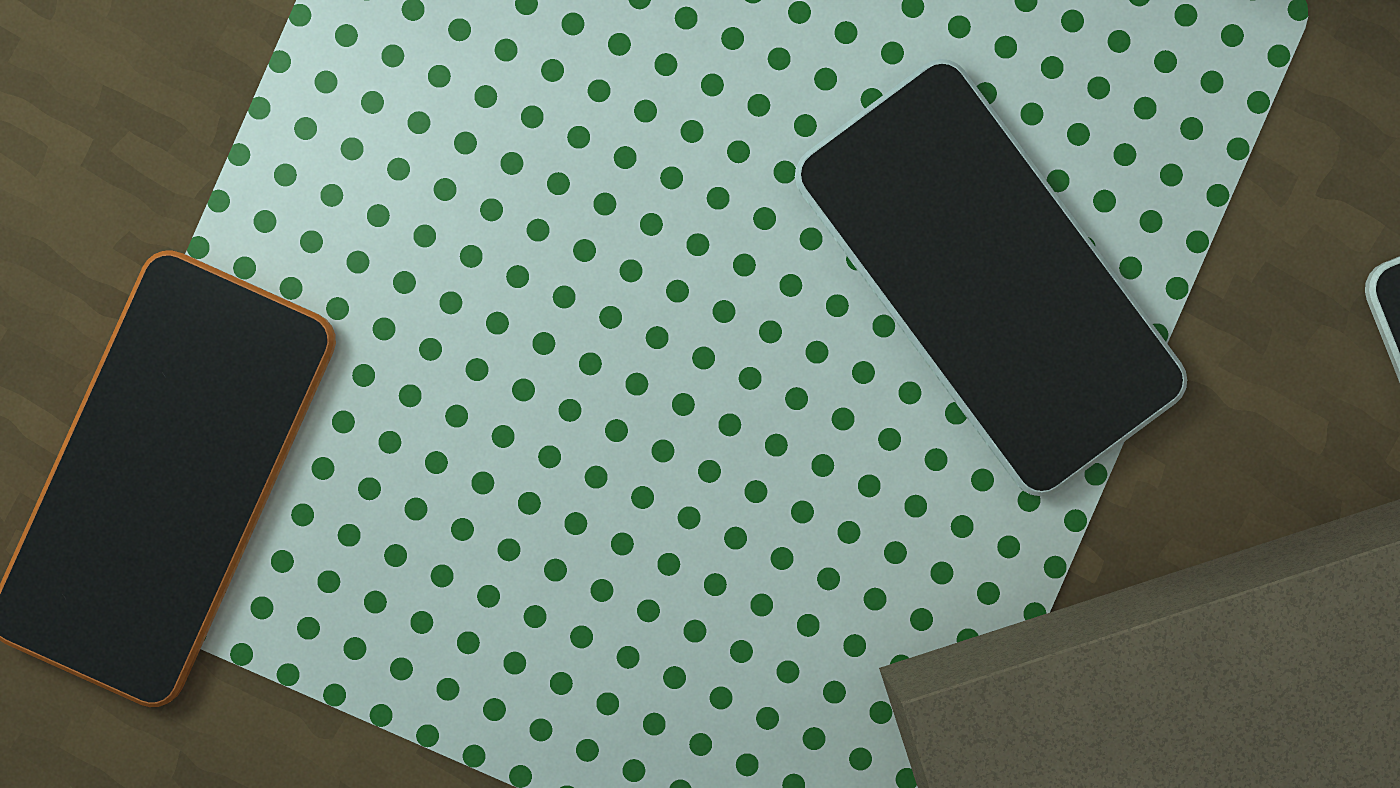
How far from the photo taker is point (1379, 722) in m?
0.702

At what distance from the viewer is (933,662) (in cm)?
76.3

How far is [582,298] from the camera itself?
0.793m

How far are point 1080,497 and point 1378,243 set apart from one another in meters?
0.145

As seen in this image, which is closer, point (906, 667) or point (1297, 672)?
point (1297, 672)

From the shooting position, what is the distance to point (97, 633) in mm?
784

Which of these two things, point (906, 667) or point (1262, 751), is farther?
point (906, 667)

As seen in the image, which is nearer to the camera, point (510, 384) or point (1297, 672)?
point (1297, 672)

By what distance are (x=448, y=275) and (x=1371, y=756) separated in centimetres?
36.4

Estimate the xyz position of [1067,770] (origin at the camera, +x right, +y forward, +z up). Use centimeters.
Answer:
(12.0, 70.2, -12.3)

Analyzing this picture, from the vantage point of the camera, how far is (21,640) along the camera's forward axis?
2.573 ft

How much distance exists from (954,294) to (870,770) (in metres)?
0.178

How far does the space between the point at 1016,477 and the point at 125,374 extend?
12.92 inches

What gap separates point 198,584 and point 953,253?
0.302 m

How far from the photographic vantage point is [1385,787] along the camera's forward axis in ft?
2.303

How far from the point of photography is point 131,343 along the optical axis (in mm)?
784

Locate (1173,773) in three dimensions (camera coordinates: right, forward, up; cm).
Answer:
(15.5, 70.2, -12.4)

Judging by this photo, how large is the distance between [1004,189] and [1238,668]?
19.5 cm

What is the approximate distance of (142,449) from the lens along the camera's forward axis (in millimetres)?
784

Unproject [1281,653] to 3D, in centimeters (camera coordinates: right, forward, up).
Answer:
(19.0, 70.2, -8.5)

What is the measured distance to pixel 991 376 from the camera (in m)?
0.784
